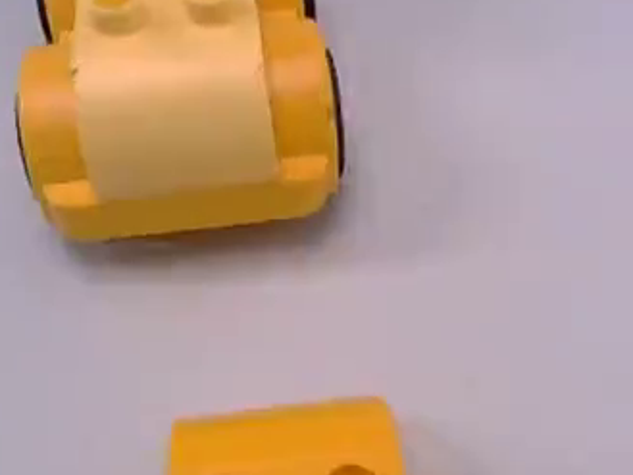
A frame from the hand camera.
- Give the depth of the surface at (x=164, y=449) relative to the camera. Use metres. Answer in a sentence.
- Relative to the camera, the surface at (x=164, y=449) sits at a depth of 0.124 metres.
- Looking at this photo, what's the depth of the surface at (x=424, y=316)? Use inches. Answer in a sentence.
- The range from the camera to the surface at (x=424, y=316) is 5.5 inches.
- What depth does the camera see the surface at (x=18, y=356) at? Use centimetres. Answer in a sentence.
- The distance from the camera to the surface at (x=18, y=356) is 13.7 centimetres.
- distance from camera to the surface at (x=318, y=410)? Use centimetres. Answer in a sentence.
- The surface at (x=318, y=410) has a depth from the camera of 10.2 centimetres.
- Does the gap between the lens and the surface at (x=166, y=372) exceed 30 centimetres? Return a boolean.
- False
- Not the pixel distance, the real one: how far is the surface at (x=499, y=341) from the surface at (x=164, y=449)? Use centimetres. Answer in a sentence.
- A straight line from the surface at (x=499, y=341) to the surface at (x=164, y=449) would be 6.2 centimetres long.
